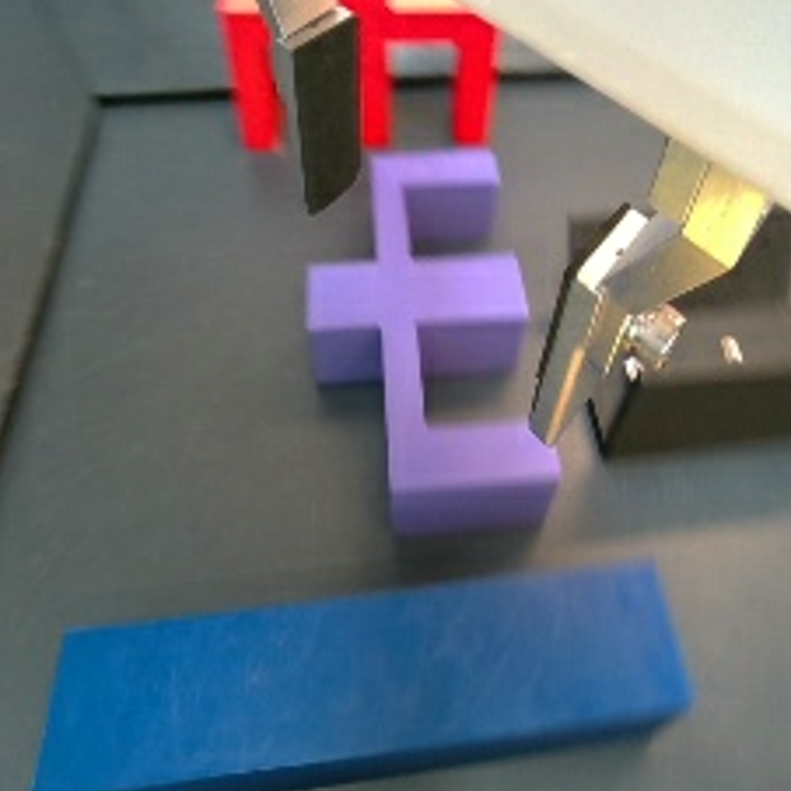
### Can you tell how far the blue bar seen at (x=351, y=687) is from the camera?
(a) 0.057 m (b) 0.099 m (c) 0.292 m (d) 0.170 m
(d)

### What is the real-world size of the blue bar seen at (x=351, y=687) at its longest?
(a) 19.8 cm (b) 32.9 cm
(a)

